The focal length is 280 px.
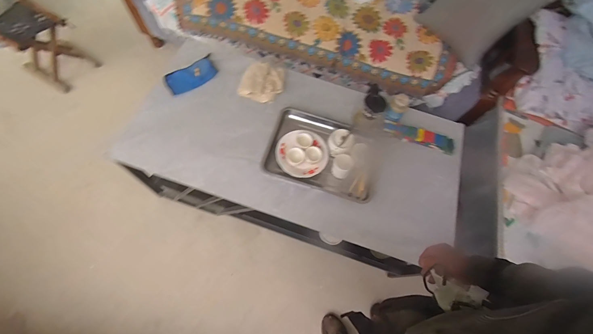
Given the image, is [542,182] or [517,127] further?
[517,127]

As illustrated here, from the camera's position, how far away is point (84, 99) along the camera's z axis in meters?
1.494

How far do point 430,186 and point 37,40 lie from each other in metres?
2.011

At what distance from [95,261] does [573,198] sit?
194.3cm

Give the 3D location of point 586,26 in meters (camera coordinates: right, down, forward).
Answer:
(1.241, -0.600, 1.196)

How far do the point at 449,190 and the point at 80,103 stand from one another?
1817 mm

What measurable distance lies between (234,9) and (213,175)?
0.872 metres

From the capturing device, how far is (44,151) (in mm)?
1356

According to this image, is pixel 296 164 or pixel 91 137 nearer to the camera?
pixel 296 164

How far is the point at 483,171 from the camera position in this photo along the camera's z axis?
3.825 ft

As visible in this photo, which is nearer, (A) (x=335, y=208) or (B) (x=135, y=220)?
(A) (x=335, y=208)

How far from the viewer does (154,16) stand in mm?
1391

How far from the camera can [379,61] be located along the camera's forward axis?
1279 mm

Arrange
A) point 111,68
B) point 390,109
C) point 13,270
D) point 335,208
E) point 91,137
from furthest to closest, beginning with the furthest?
1. point 111,68
2. point 91,137
3. point 13,270
4. point 390,109
5. point 335,208

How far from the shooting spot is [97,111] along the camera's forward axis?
1466 millimetres

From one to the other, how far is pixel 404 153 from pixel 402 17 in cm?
77.0

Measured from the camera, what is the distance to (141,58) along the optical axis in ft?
5.312

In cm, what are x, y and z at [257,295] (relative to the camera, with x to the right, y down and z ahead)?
(-17.4, 56.7, 123.7)

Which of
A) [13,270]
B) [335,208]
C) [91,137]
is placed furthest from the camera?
[91,137]

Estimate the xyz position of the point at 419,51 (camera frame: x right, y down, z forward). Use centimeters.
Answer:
(58.0, -54.4, 131.4)

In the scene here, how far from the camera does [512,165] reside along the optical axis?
1.138 metres

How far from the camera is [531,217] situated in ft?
3.351

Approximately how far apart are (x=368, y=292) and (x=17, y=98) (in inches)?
79.80
